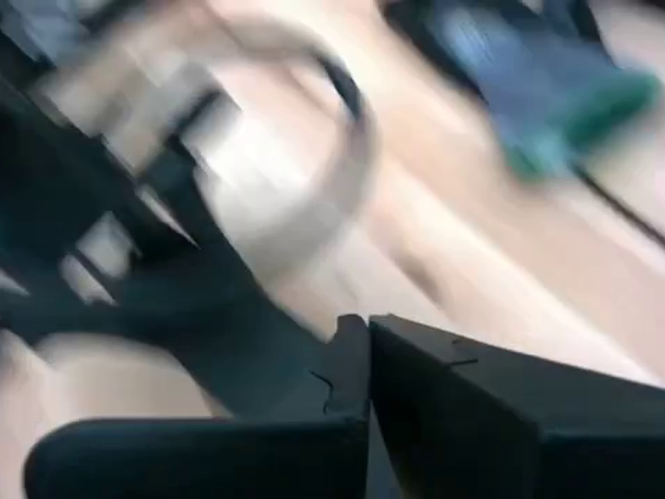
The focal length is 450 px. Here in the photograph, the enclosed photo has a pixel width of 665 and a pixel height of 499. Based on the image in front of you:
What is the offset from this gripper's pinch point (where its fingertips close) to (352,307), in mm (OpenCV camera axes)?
(2, 14, 147)

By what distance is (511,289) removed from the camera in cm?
23.3

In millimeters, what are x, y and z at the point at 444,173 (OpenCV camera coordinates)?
(68, -46, 278)

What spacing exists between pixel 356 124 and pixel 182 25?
256 millimetres

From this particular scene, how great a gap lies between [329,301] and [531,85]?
0.578ft

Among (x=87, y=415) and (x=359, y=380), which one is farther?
(x=87, y=415)

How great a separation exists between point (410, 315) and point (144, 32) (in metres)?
0.42

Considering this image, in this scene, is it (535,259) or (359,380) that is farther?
(535,259)

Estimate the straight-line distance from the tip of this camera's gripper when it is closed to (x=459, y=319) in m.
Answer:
0.14

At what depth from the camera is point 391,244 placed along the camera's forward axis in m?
0.27

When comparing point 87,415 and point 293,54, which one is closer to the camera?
point 87,415

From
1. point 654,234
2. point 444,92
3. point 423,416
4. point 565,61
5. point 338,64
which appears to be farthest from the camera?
point 338,64

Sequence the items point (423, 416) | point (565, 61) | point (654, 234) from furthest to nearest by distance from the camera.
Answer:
point (565, 61)
point (654, 234)
point (423, 416)

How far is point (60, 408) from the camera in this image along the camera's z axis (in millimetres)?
287

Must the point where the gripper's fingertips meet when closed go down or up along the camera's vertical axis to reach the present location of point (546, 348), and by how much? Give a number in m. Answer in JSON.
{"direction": "down", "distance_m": 0.028}

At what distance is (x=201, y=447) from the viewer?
0.117 ft

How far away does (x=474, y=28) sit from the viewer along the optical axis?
12.23 inches

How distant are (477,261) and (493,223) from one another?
0.97 inches

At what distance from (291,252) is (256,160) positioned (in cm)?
8.8

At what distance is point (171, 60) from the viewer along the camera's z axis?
0.43 meters

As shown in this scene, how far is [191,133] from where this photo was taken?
0.21 metres

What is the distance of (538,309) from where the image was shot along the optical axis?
22.4 cm

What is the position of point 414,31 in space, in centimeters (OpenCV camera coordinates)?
(6.1, -16.1, 33.3)

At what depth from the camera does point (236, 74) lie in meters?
0.39

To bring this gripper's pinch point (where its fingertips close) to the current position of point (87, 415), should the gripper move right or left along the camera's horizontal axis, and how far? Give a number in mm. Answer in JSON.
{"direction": "left", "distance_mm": 162}

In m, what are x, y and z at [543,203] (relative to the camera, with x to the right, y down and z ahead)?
(0.116, -0.026, 0.249)

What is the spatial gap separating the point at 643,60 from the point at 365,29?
0.641 feet
